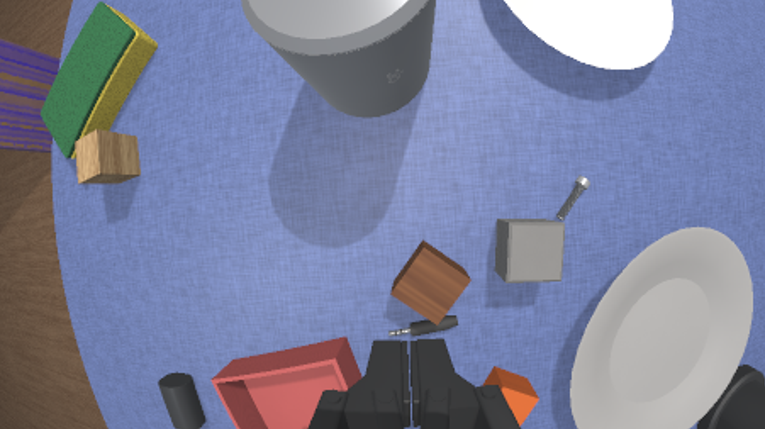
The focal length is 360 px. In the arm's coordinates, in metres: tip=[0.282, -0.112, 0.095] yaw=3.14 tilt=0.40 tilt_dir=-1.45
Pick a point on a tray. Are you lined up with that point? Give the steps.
Tray: at (290, 404)
Spot straight below the gripper: (411, 300)
Gap right in the picture ≈ -0.089 m
Gap up in the picture ≈ -0.090 m
Picture right, in the arm's axes = (cos(yaw), sin(yaw)) = (cos(3.14), sin(3.14)) = (-1.000, 0.002)
Picture up, in the arm's axes = (-sin(yaw), cos(yaw)) = (-0.002, -1.000)
Move = gap right × picture right + gap up × picture up = -0.089 × (-1.000, 0.002) + (-0.090) × (-0.002, -1.000) = (0.089, 0.090) m
Target = tip + move = (0.282, -0.112) + (0.089, 0.090) = (0.371, -0.022) m
Length of the move = √(0.089² + 0.090²) = 0.127 m
Lined up (within 0.02 m)? 0.127 ≥ 0.02, so no
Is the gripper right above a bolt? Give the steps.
Bolt: at (574, 197)
Spot straight below the gripper: (411, 300)
Gap right in the picture ≈ 0.102 m
Gap up in the picture ≈ 0.054 m
Picture right, in the arm's axes = (cos(yaw), sin(yaw)) = (cos(3.14), sin(3.14)) = (-1.000, 0.002)
Picture up, in the arm's axes = (-sin(yaw), cos(yaw)) = (-0.002, -1.000)
Move = gap right × picture right + gap up × picture up = 0.102 × (-1.000, 0.002) + 0.054 × (-0.002, -1.000) = (-0.102, -0.054) m
Target = tip + move = (0.282, -0.112) + (-0.102, -0.054) = (0.180, -0.166) m
Length of the move = √((-0.102)² + (-0.054)²) = 0.115 m
Lined up (within 0.02 m)? 0.115 ≥ 0.02, so no
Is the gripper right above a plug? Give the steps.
Plug: at (426, 328)
Spot straight below the gripper: (411, 300)
Gap right in the picture ≈ 0.009 m
Gap up in the picture ≈ -0.024 m
Picture right, in the arm's axes = (cos(yaw), sin(yaw)) = (cos(3.14), sin(3.14)) = (-1.000, 0.002)
Picture up, in the arm's axes = (-sin(yaw), cos(yaw)) = (-0.002, -1.000)
Move = gap right × picture right + gap up × picture up = 0.009 × (-1.000, 0.002) + (-0.024) × (-0.002, -1.000) = (-0.009, 0.024) m
Target = tip + move = (0.282, -0.112) + (-0.009, 0.024) = (0.273, -0.088) m
Length of the move = √((-0.009)² + 0.024²) = 0.026 m
Lined up (within 0.02 m)? 0.026 ≥ 0.02, so no
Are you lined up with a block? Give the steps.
Block: at (429, 282)
Spot straight below the gripper: (411, 300)
Gap right in the picture ≈ 0.010 m
Gap up in the picture ≈ 0.011 m
Picture right, in the arm's axes = (cos(yaw), sin(yaw)) = (cos(3.14), sin(3.14)) = (-1.000, 0.002)
Picture up, in the arm's axes = (-sin(yaw), cos(yaw)) = (-0.002, -1.000)
Move = gap right × picture right + gap up × picture up = 0.010 × (-1.000, 0.002) + 0.011 × (-0.002, -1.000) = (-0.010, -0.011) m
Target = tip + move = (0.282, -0.112) + (-0.010, -0.011) = (0.272, -0.123) m
Length of the move = √((-0.010)² + (-0.011)²) = 0.015 m
Lined up (within 0.02 m)? 0.015 < 0.02, so yes
